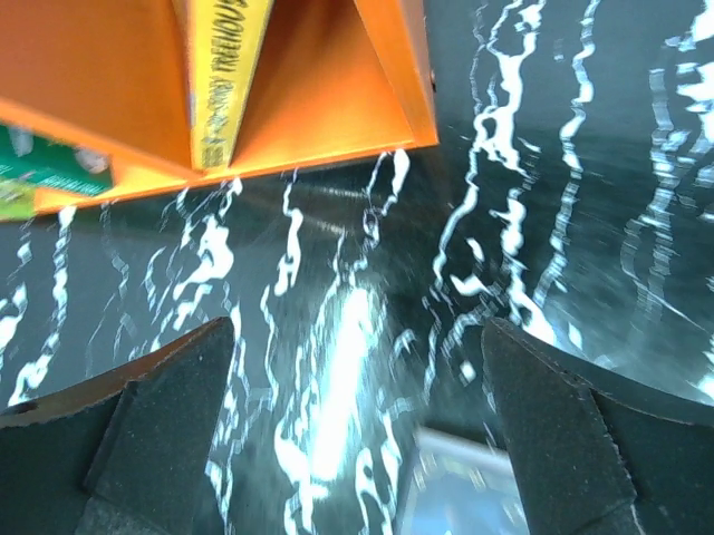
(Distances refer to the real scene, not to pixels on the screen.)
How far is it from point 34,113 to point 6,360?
251mm

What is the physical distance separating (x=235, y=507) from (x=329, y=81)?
10.74 inches

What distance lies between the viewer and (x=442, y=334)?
9.80 inches

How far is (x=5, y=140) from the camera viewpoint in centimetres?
22.2

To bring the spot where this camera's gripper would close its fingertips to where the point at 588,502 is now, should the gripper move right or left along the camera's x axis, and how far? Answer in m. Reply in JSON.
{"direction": "right", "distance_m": 0.045}

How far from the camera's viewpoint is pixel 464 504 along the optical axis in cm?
22.4

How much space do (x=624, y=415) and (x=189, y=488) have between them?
10.2cm

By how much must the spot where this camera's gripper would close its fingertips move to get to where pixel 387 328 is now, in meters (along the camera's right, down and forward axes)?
(0.017, 0.013, 0.107)

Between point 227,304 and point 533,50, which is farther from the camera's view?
point 227,304

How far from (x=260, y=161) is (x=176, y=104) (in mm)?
57

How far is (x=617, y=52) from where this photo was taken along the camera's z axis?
0.228 m

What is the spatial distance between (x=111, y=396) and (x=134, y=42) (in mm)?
221

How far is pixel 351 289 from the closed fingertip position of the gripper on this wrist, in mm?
114

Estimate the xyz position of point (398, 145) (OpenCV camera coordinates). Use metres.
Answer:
(0.021, -0.072, 0.249)

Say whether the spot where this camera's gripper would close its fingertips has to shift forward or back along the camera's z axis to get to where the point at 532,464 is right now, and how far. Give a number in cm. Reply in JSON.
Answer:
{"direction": "back", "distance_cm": 4.1}

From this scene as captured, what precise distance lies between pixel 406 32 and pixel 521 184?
0.129 m

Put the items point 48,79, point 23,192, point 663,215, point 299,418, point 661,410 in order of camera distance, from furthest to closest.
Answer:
point 23,192
point 299,418
point 663,215
point 48,79
point 661,410

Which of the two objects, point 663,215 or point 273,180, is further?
point 273,180

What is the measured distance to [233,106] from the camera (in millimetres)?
184

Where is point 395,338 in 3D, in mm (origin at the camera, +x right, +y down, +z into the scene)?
(20, 39, 255)

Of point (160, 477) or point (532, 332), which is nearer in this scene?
point (160, 477)

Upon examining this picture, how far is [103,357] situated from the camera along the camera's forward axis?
0.307m

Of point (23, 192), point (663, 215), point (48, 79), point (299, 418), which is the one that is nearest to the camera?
point (48, 79)

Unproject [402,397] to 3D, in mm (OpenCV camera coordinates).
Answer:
(24, 73, 254)

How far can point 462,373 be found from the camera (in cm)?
24.6

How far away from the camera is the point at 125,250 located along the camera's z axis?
11.93 inches

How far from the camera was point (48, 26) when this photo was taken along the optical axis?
0.597ft
